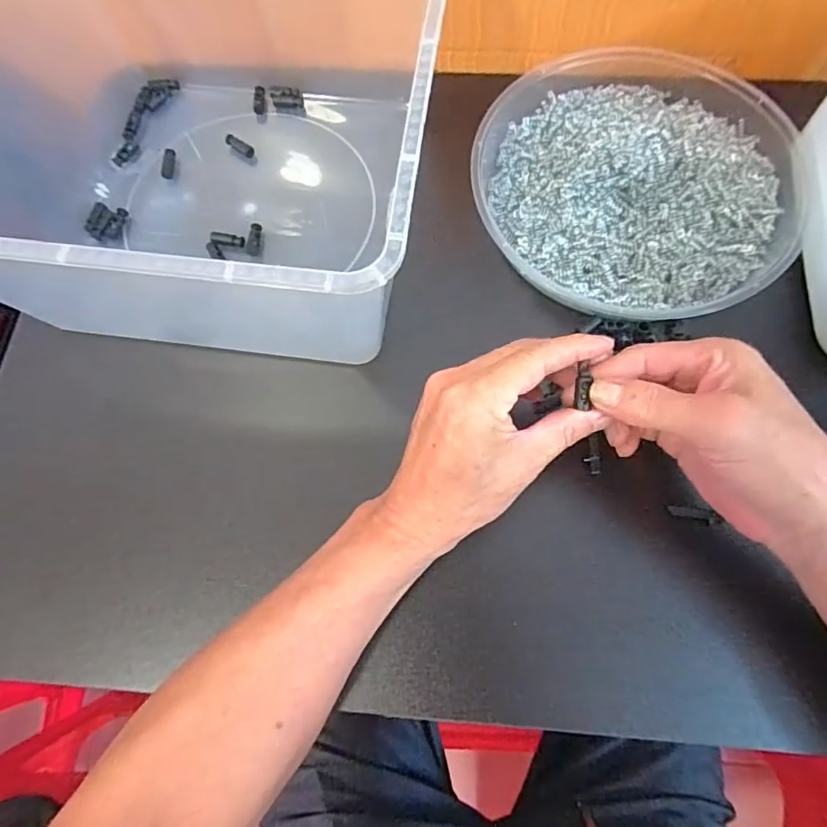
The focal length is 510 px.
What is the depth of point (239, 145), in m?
0.413
